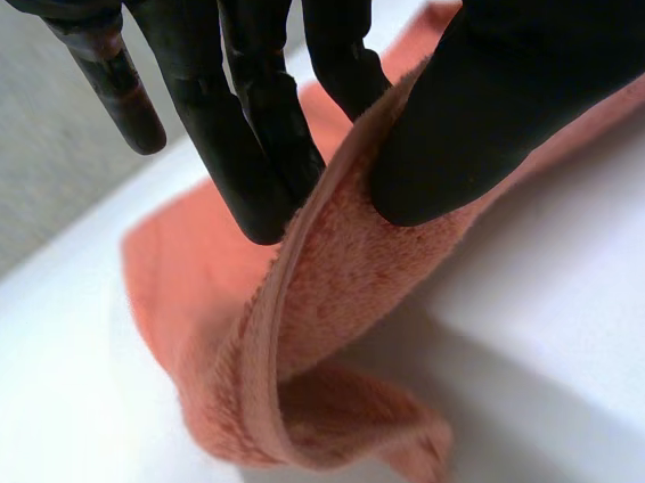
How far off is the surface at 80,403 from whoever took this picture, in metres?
0.294 metres

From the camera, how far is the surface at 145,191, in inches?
24.6 inches

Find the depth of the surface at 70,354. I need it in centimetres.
35.0 centimetres

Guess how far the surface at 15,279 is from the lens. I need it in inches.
24.5 inches

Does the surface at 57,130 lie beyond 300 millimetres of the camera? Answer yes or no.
yes

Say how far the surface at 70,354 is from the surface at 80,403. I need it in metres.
0.070 metres

